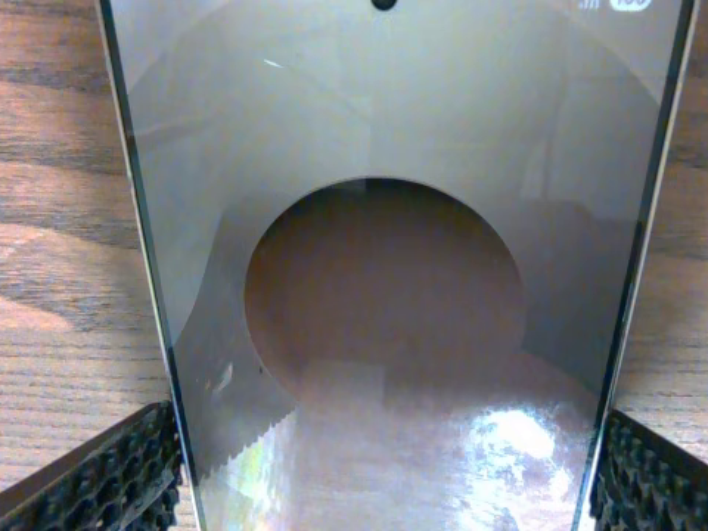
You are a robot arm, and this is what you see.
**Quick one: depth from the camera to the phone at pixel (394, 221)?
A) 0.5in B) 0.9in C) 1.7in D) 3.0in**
D

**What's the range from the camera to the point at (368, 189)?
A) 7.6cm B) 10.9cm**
A

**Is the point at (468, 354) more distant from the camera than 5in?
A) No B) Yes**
A

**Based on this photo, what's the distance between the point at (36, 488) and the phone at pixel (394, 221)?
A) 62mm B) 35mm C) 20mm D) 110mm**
A

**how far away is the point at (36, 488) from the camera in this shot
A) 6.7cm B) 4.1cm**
A

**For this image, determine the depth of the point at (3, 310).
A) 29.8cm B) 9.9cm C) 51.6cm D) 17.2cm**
B

